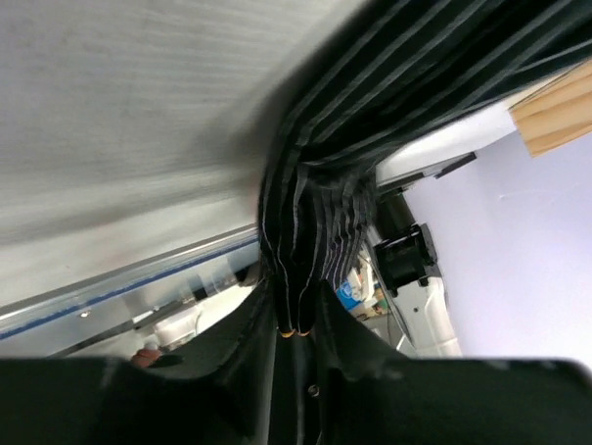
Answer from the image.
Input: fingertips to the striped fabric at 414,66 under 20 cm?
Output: yes
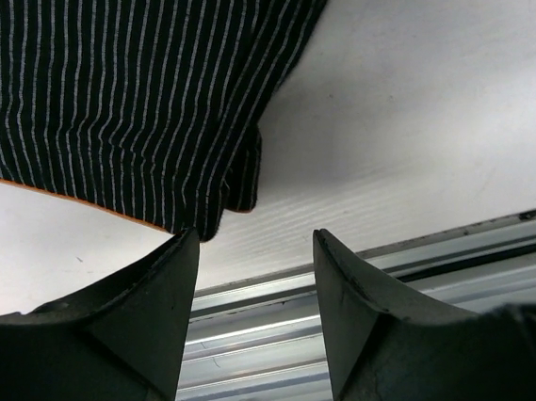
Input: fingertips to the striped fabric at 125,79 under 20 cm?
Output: yes
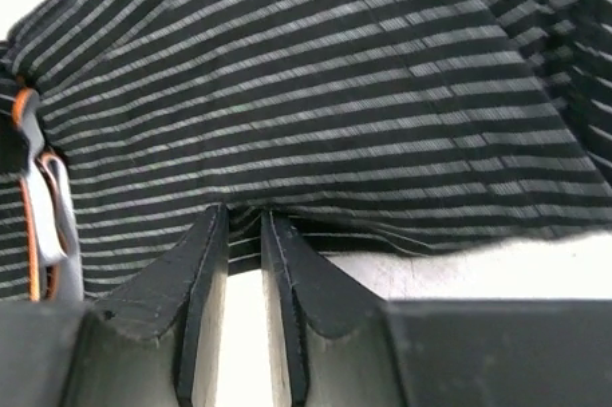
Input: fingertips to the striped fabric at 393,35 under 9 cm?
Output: yes
